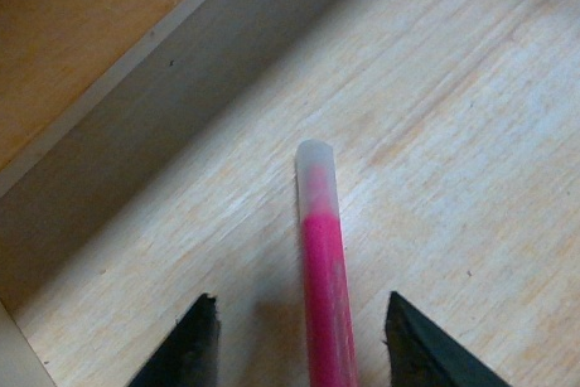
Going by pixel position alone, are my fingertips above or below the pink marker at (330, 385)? The fingertips appear above the pink marker at (330, 385) in the image.
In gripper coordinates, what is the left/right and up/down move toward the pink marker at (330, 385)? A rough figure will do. It's 2 cm right and 6 cm down in the gripper's frame.
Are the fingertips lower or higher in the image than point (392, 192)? In the image, the fingertips appear lower than point (392, 192).
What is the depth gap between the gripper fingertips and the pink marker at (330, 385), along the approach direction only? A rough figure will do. 3 cm more.
